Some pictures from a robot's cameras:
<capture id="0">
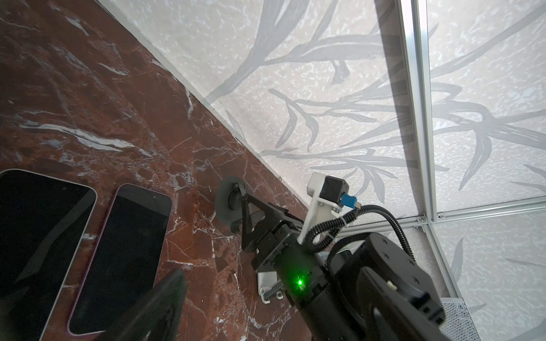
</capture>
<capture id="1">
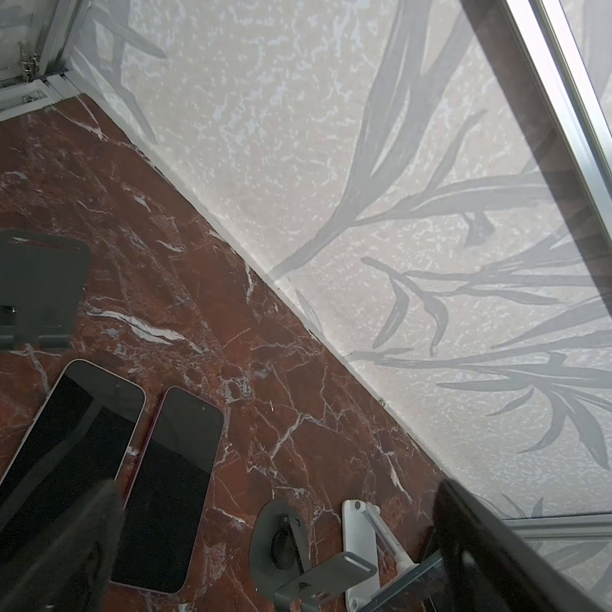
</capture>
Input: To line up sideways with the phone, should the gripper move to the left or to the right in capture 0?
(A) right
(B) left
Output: B
